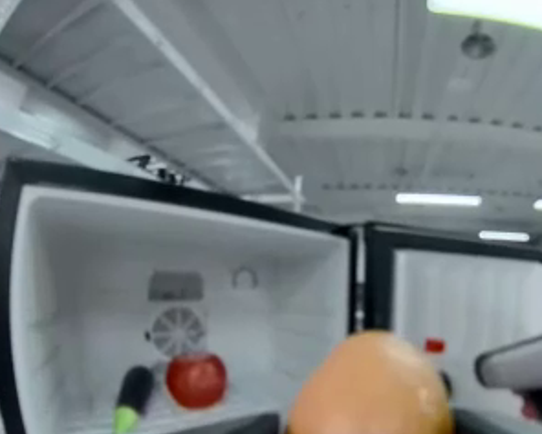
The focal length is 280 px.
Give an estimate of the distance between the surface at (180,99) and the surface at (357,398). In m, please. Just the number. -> 1.236
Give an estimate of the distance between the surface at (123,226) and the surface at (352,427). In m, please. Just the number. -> 0.323
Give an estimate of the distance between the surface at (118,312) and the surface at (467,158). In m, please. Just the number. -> 3.773
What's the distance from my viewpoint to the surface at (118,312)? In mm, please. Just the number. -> 410
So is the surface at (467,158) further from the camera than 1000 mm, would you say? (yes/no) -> Yes
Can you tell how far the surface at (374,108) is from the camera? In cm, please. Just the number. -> 256.3
